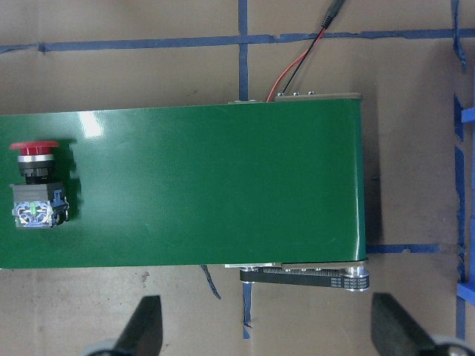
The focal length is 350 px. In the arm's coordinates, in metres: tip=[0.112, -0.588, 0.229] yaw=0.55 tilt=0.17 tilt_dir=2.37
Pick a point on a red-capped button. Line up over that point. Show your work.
Red-capped button: pixel (38, 147)
Where the gripper would land: (260, 248)
Error right in the picture ≈ -0.203 m
Error up in the picture ≈ 0.100 m
Picture right, in the arm's axes = (cos(yaw), sin(yaw)) = (cos(0.55), sin(0.55)) = (0.853, 0.523)
Picture up, in the arm's axes = (-sin(yaw), cos(yaw)) = (-0.523, 0.853)
Move = error right × picture right + error up × picture up = -0.203 × (0.853, 0.523) + 0.100 × (-0.523, 0.853) = (-0.225, -0.021) m
New position = tip + move = (0.112, -0.588) + (-0.225, -0.021) = (-0.113, -0.609) m
Distance to move = √((-0.225)² + (-0.021)²) = 0.226 m
Lined up before moving (within 0.02 m)? 0.226 ≥ 0.02, so no
